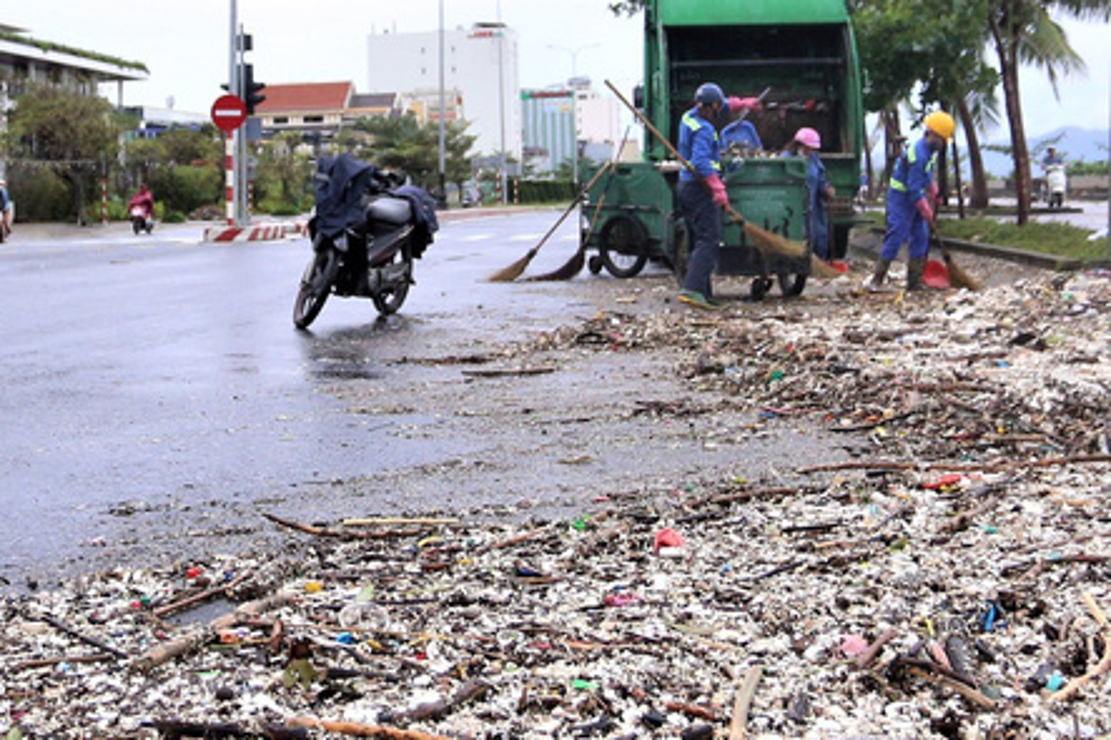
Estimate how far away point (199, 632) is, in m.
3.73
